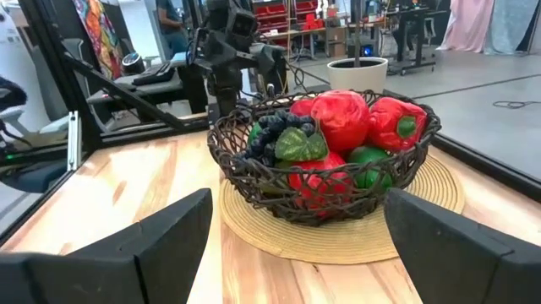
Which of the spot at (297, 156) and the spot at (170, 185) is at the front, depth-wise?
The spot at (297, 156).
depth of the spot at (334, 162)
~0.324 meters.
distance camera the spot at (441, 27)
~4.930 meters.
